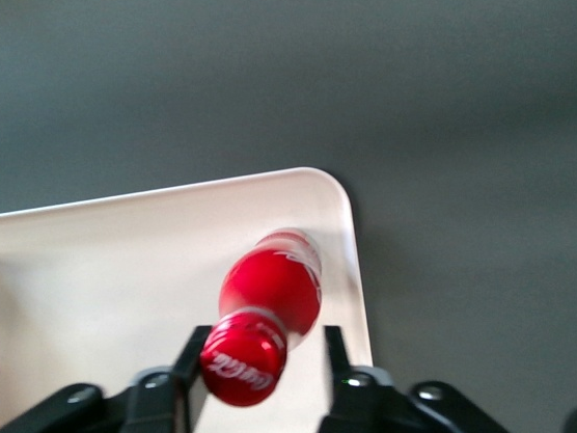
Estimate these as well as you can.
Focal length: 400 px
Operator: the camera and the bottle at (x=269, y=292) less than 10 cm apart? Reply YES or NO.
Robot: NO
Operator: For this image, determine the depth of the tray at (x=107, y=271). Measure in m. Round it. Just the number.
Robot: 0.32
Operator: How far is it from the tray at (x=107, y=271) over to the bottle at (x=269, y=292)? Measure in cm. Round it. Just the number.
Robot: 21
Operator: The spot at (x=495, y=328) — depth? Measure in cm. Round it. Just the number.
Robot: 30
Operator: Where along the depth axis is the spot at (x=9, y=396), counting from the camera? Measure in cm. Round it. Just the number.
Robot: 33
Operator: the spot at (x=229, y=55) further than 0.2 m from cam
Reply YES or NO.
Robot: YES
